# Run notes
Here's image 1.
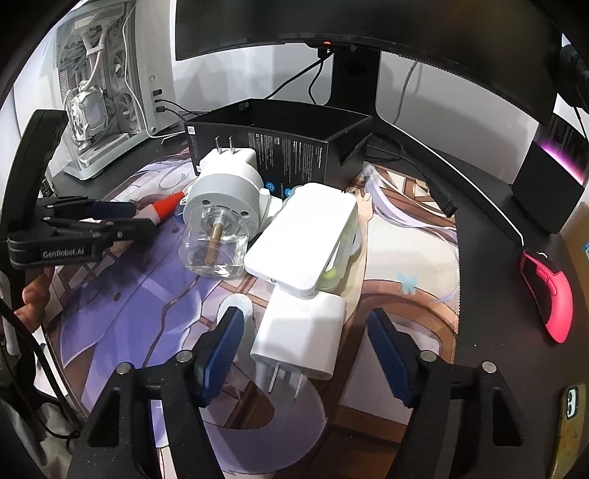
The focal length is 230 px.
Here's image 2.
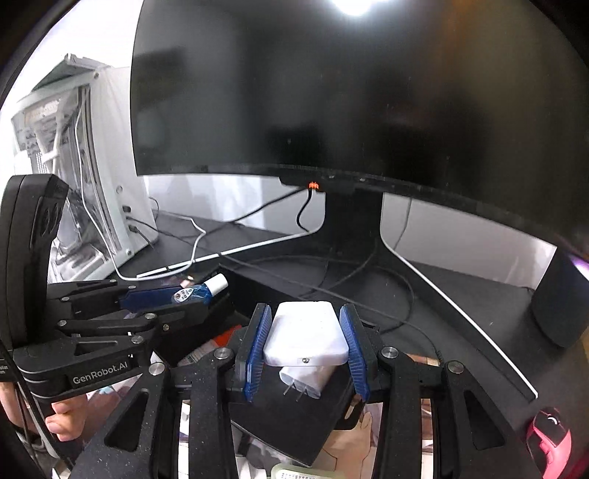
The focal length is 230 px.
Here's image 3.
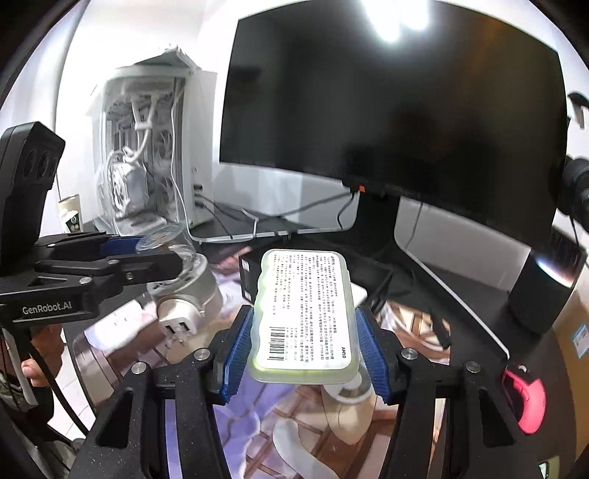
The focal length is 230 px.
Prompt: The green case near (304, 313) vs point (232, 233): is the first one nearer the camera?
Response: Yes

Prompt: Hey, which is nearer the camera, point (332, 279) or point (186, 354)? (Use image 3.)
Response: point (332, 279)

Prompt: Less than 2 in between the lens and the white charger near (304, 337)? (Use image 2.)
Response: No

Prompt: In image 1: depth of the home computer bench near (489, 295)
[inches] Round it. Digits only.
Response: 6

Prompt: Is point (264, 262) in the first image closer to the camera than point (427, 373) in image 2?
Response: No

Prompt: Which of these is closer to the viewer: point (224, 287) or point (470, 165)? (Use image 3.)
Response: point (470, 165)

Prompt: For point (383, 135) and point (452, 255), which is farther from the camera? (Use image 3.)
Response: point (452, 255)

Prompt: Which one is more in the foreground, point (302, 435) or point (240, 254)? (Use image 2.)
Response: point (302, 435)

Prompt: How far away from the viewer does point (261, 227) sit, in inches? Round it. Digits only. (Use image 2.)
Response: 26

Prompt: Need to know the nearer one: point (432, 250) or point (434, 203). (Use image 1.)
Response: point (432, 250)

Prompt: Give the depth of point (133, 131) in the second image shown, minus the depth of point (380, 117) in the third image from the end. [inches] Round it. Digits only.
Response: -5

